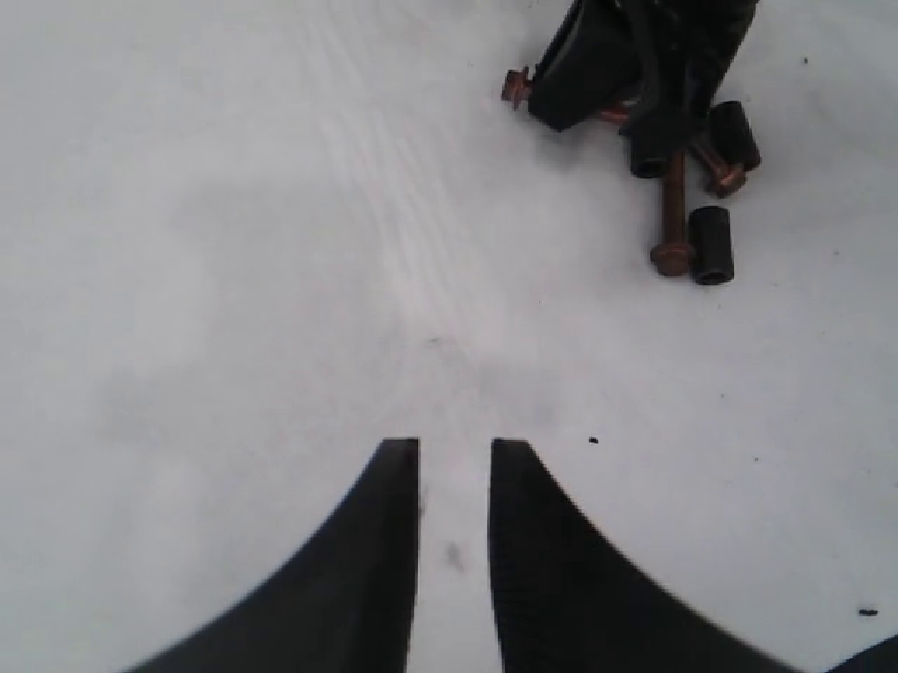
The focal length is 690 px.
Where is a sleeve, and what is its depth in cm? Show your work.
Location: (709, 243)
Edge pixels: (707, 206), (713, 284)
Apparent size = sqrt((713 - 707)^2 + (284 - 206)^2) = 78 px
Actual size ≈ 3.8 cm
Depth = focal length * actual size / apparent size = 690 * 3.8 / 78 = 33.6 cm
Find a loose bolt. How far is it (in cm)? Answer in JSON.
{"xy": [675, 211], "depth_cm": 34.0}
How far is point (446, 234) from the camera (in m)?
0.332
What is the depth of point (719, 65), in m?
0.253
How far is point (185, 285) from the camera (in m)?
0.297
